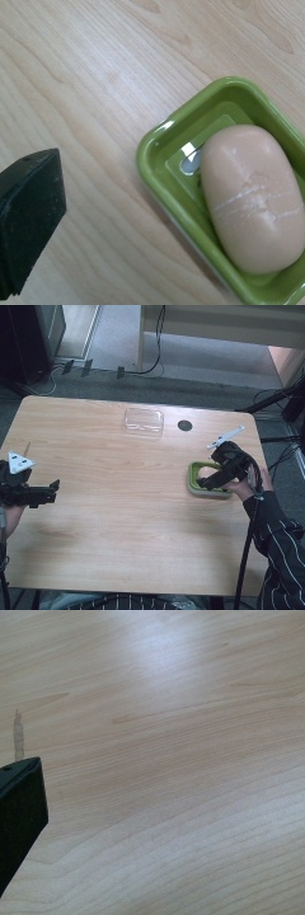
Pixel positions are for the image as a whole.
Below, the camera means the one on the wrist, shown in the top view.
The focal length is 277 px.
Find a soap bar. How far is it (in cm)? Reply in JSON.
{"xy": [253, 196], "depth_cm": 15.9}
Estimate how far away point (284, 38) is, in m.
0.220
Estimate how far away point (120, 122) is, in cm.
20.1
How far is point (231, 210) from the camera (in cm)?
16.0
